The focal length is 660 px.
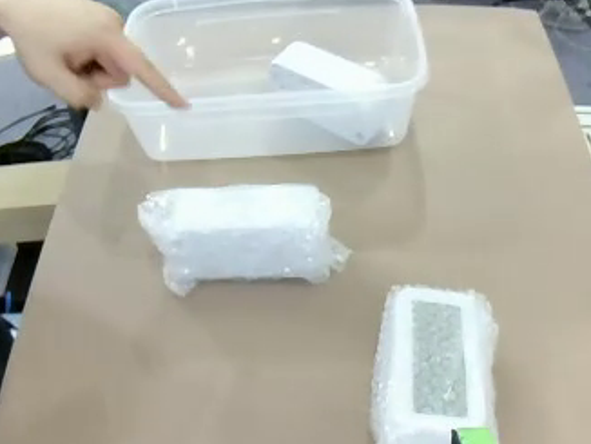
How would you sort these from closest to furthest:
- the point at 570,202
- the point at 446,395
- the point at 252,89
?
the point at 446,395
the point at 570,202
the point at 252,89

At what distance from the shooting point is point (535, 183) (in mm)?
676

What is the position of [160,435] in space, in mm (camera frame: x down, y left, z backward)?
(179, 113, -525)

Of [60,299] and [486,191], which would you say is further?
[486,191]

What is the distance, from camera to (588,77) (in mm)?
2149

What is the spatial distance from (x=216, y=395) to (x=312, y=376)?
8.4 centimetres

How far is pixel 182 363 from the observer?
0.568 m

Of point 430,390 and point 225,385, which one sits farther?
point 225,385

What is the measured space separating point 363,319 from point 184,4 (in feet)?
1.433

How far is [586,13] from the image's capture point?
92.96 inches

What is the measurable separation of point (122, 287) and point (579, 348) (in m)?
0.434

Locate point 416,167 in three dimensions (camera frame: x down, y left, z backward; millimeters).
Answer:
(-59, -129, -698)

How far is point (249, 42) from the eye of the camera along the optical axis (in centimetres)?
80.4

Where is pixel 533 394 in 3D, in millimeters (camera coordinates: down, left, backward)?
(144, -205, -526)

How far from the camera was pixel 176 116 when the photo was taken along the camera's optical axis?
65.8cm

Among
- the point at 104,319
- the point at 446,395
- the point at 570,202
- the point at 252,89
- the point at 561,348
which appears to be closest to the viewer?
the point at 446,395

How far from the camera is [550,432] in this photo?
502 mm

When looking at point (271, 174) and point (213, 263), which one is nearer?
point (213, 263)

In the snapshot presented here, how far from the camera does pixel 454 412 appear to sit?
45.2cm

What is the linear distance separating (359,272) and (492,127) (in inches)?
10.06

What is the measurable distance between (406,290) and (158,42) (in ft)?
1.478

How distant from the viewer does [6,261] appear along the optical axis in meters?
1.769

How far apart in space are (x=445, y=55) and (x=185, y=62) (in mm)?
331
